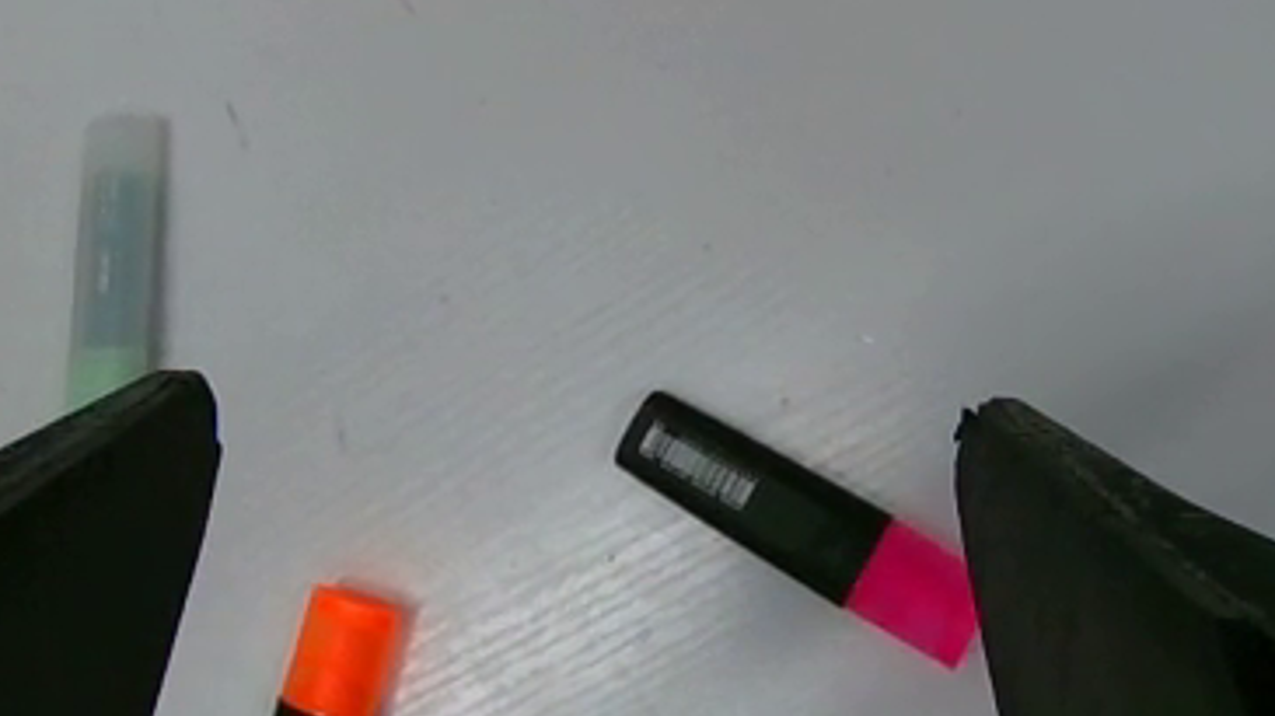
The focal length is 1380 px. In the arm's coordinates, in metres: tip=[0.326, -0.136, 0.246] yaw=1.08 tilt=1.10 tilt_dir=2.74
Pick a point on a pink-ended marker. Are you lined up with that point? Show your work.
Pink-ended marker: at (784, 511)
Where the gripper would land if lowered vertically: (769, 498)
Gap right in the picture ≈ 0.004 m
Gap up in the picture ≈ -0.003 m
Picture right, in the arm's axes = (cos(yaw), sin(yaw)) = (cos(1.08), sin(1.08)) = (0.471, 0.882)
Picture up, in the arm's axes = (-sin(yaw), cos(yaw)) = (-0.882, 0.471)
Move = gap right × picture right + gap up × picture up = 0.004 × (0.471, 0.882) + (-0.003) × (-0.882, 0.471) = (0.005, 0.002) m
Goal = tip + move = (0.326, -0.136) + (0.005, 0.002) = (0.331, -0.134) m
Length of the move = √(0.005² + 0.002²) = 0.005 m
Lined up (within 0.02 m)? 0.005 < 0.02, so yes
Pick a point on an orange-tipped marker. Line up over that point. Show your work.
Orange-tipped marker: at (347, 633)
Where the gripper would land if lowered vertically: (769, 498)
Gap right in the picture ≈ -0.115 m
Gap up in the picture ≈ -0.037 m
Picture right, in the arm's axes = (cos(yaw), sin(yaw)) = (cos(1.08), sin(1.08)) = (0.471, 0.882)
Picture up, in the arm's axes = (-sin(yaw), cos(yaw)) = (-0.882, 0.471)
Move = gap right × picture right + gap up × picture up = -0.115 × (0.471, 0.882) + (-0.037) × (-0.882, 0.471) = (-0.022, -0.119) m
Goal = tip + move = (0.326, -0.136) + (-0.022, -0.119) = (0.304, -0.255) m
Length of the move = √((-0.022)² + (-0.119)²) = 0.121 m
Lined up before the move (within 0.02 m)? 0.121 ≥ 0.02, so no
